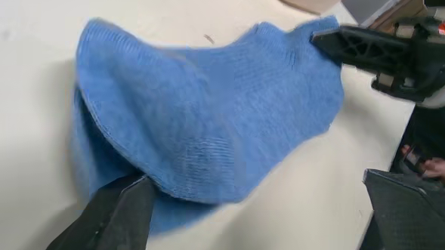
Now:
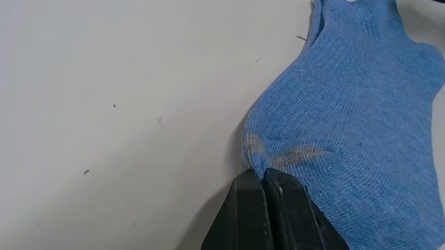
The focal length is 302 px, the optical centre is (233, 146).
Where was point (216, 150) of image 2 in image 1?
[56, 77]
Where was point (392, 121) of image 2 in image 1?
[252, 122]
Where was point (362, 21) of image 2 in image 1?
[266, 41]
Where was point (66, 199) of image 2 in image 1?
out of view
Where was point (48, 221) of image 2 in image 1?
out of view
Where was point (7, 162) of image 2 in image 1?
out of view
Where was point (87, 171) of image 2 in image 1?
out of view
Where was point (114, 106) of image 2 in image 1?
out of view
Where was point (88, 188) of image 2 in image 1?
out of view
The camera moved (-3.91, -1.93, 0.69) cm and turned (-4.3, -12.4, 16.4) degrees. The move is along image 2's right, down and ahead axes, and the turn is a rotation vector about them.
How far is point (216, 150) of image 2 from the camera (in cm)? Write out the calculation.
Match in image 1: (56, 77)
Lens distortion: small
Corrected for the turn = (56, 77) rotated by (4.3, 12.4, -16.4) degrees = (119, 101)
Shift in x = 119 - 216 = -97 px
Pixels from centre = 119 - 233 = -114 px
Depth = (focal length * move right - pixels from centre * move ahead) / shift = (302 * (-3.91) - (-114) * 0.69) / (-97) = (-1180.82 - (-78.66)) / (-97) = -1102.16 / (-97) = 11.4 cm
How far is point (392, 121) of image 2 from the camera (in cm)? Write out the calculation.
Match in image 1: (252, 122)
Lens distortion: small
Corrected for the turn = (252, 122) rotated by (4.3, 12.4, -16.4) degrees = (308, 84)
Shift in x = 308 - 392 = -84 px
Pixels from centre = 308 - 233 = 75 px
Depth = (focal length * move right - pixels from centre * move ahead) / shift = (302 * (-3.91) - 75 * 0.69) / (-84) = (-1180.82 - 51.75) / (-84) = -1232.57 / (-84) = 14.7 cm
